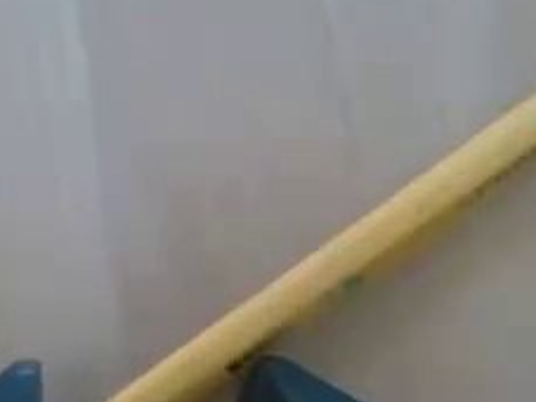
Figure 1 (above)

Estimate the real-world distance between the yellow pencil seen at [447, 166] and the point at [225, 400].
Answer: about 38 millimeters
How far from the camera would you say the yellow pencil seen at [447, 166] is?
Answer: about 97 millimeters
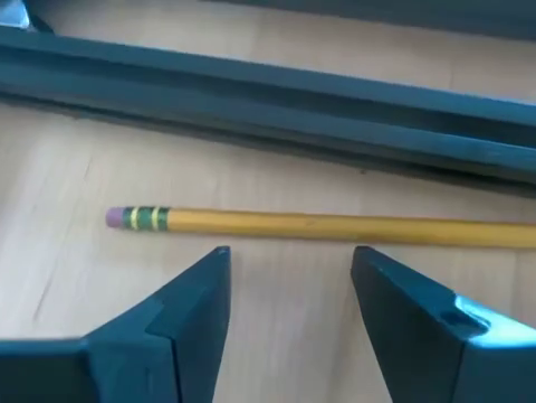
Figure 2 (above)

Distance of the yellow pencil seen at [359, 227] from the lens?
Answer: about 107 millimeters
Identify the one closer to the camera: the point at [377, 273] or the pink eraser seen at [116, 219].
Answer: the point at [377, 273]
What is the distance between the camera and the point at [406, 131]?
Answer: about 99 millimeters
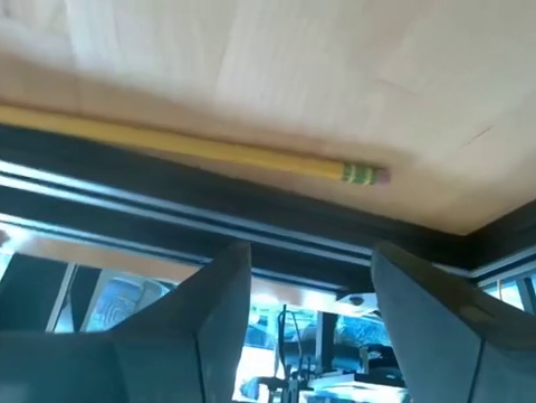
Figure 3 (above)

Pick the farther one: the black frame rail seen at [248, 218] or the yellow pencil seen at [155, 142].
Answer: the black frame rail
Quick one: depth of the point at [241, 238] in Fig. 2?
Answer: about 114 millimeters
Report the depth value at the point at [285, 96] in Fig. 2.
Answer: about 106 millimeters
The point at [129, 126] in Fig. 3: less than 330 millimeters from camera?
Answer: yes
